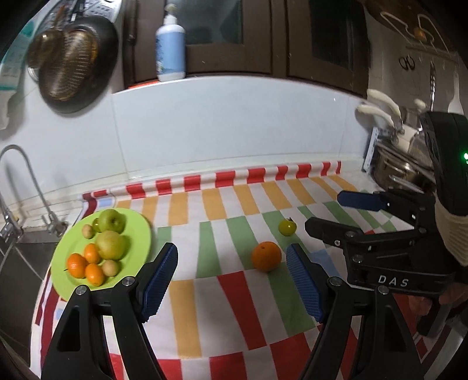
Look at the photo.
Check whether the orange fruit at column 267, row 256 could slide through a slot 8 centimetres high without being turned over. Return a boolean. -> True
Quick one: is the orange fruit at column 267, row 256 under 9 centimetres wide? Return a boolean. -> True
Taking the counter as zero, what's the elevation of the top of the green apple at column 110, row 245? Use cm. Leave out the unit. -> 5.0
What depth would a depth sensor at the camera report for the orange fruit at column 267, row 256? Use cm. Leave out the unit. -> 22.3
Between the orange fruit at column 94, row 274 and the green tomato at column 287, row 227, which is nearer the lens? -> orange fruit
